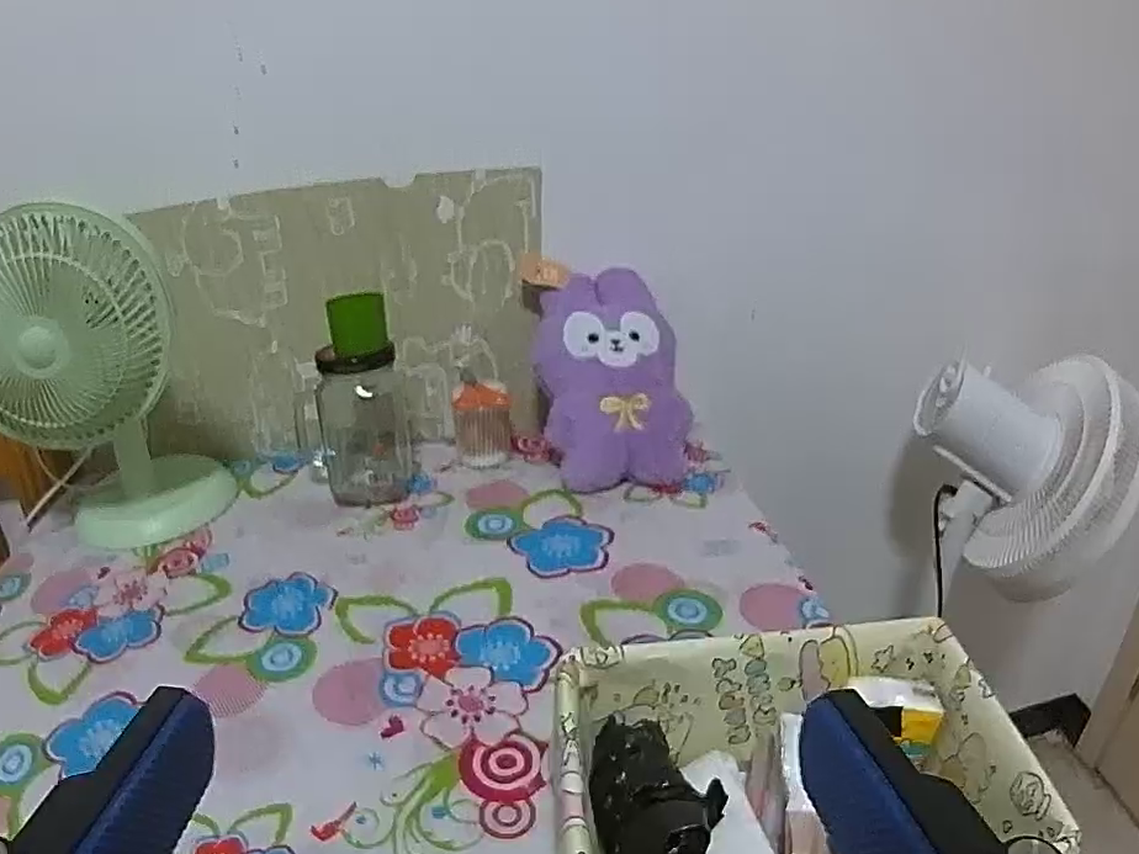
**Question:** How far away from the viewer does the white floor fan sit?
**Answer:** 25.5 inches

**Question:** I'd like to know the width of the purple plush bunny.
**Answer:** 4.7 inches

